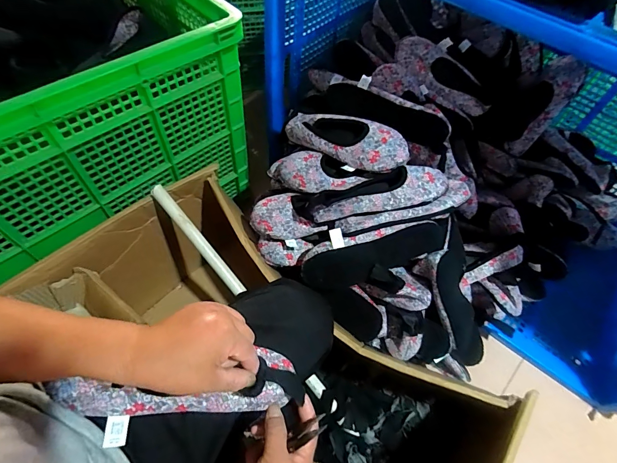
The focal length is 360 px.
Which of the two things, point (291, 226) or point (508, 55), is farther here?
point (508, 55)

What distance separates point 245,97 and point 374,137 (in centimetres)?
85.5

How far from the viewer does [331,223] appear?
648 mm

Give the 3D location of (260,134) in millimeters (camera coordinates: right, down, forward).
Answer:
(-156, -315, 1155)

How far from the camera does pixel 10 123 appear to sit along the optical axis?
19.15 inches

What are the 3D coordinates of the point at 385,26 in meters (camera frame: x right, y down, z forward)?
(0.189, -0.502, 0.869)

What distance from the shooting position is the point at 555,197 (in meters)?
0.874

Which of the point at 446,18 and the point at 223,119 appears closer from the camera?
the point at 223,119

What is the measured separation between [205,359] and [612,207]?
105.2 centimetres

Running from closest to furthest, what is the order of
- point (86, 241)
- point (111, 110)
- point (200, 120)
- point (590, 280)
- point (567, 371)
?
point (111, 110)
point (86, 241)
point (200, 120)
point (567, 371)
point (590, 280)

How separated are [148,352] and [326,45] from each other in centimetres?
85.0

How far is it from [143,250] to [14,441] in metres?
0.574

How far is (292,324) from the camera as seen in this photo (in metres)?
0.448

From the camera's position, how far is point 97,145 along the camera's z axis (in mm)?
602

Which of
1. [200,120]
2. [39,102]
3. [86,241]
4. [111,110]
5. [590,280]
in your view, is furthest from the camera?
[590,280]

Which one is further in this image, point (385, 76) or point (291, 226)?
point (385, 76)

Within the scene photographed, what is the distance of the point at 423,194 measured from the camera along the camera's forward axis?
62.3cm

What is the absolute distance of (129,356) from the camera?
30.8 centimetres

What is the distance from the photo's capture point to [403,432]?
0.693m

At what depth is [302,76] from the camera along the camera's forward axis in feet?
2.938

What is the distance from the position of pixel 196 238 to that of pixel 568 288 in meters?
1.030

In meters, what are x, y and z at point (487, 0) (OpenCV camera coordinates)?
(0.236, -0.304, 0.469)

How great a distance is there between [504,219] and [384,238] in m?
0.341
